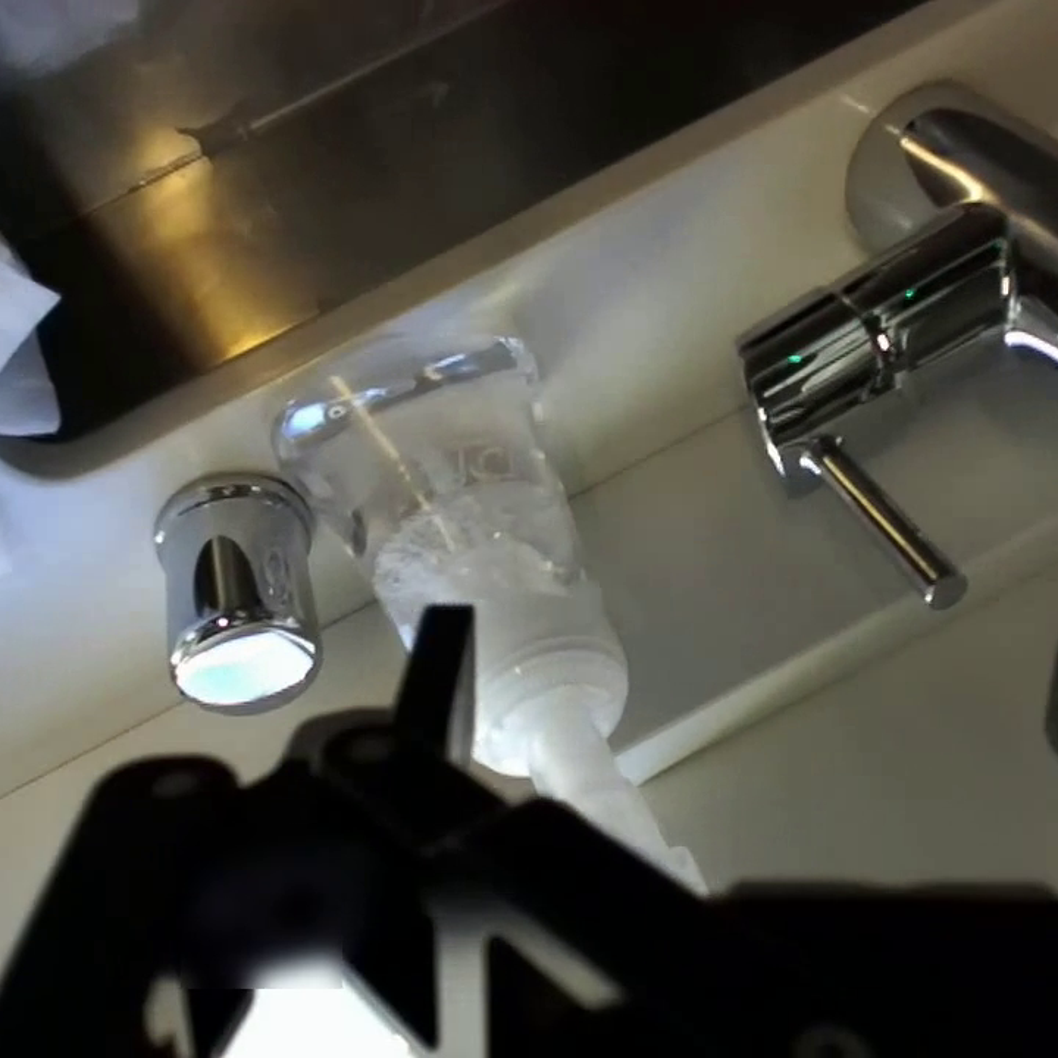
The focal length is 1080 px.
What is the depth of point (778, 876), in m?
0.302
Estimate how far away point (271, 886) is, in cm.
11.1
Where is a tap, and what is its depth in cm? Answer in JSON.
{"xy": [1023, 250], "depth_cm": 28.1}
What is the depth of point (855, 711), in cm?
32.6
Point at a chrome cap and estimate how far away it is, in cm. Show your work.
Position in the image: (238, 588)
Edges: (229, 472), (246, 712)
Size in the image = √((246 − 229)² + (712 − 472)²) = 241 px
Physical size ≈ 7.3 cm
Distance from the camera = focal length × physical size ÷ size in the image = 1080 × 7.3 ÷ 241 = 32.7 cm
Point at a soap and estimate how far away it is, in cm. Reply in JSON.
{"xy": [495, 485], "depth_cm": 27.7}
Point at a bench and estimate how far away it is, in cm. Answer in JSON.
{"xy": [669, 325], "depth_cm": 34.9}
